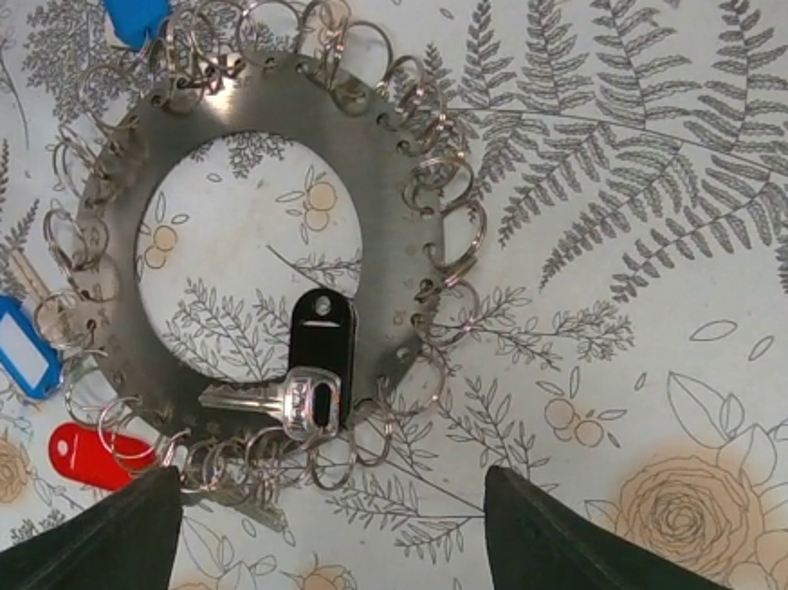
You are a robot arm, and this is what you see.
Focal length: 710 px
Query: In an upside-down mirrored copy of this picture, flipped only top to bottom, which half holds the red tag near (80, 457): right or left?
Result: left
Query: Suppose the image is cut down the middle and the two halves trade places. Would the small blue tag near (29, 358) then sit in the right-hand half?
Result: yes
Query: If a level laser beam moves downward across the image from its top, which of the small blue tag near (29, 358) or the red tag near (80, 457) does it cross first?
Result: the small blue tag
